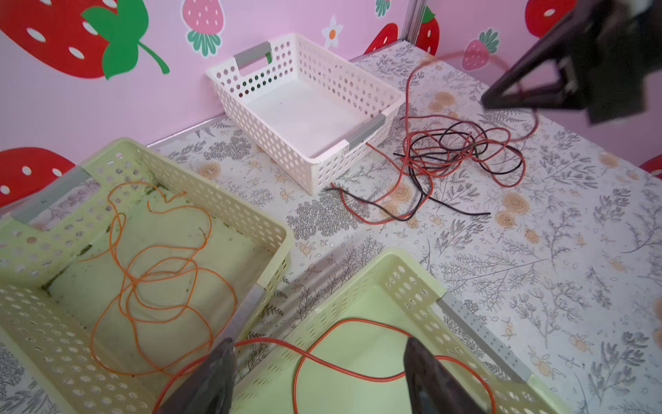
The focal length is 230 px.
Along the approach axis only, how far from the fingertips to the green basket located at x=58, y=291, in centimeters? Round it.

Approx. 17 cm.

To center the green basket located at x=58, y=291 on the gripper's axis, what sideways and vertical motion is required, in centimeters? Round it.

Go 34 cm to the left and 12 cm down.

